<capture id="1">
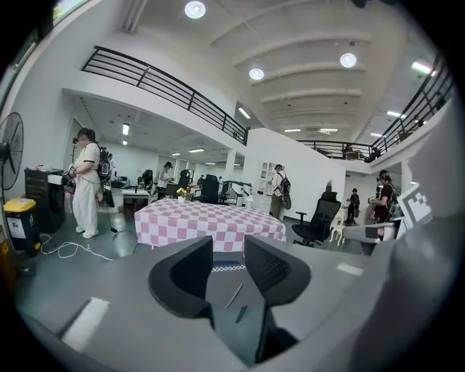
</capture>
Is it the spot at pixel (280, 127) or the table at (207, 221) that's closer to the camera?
the table at (207, 221)
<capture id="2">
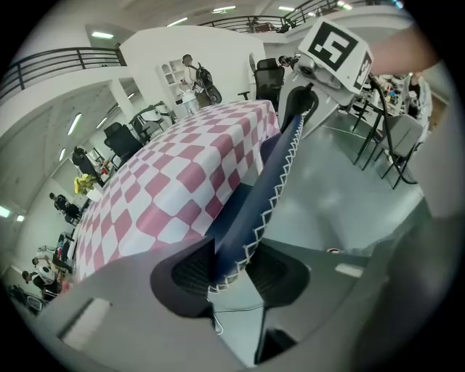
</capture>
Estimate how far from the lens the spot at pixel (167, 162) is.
31cm
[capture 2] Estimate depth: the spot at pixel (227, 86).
246cm
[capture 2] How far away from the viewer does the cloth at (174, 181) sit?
24cm
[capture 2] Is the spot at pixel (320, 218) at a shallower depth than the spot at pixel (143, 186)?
no
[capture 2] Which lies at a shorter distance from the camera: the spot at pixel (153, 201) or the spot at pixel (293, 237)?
the spot at pixel (153, 201)
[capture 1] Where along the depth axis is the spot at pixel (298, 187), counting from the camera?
334cm
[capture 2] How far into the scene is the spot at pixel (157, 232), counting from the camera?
22cm
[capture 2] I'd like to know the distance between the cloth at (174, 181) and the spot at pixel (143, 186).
12cm
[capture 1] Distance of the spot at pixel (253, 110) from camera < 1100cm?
yes
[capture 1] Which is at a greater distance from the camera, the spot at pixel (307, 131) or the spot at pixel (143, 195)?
the spot at pixel (307, 131)
